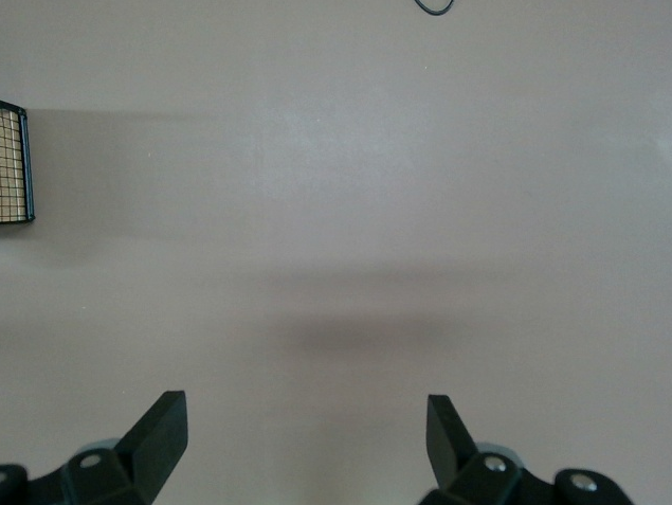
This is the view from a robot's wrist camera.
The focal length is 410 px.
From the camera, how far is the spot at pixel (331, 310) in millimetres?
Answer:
The camera is 593 mm from the spot at pixel (331, 310).
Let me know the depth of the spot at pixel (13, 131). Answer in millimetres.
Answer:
Close to 552 mm.
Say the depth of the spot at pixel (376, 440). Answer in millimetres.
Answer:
617 mm or so.
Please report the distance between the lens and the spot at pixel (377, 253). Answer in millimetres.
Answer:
Close to 582 mm.
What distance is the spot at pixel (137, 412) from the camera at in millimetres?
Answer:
615 mm, roughly.
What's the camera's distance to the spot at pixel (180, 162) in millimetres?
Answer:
About 570 mm from the camera.
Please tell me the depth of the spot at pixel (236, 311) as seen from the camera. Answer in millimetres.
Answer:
Its depth is about 595 mm.
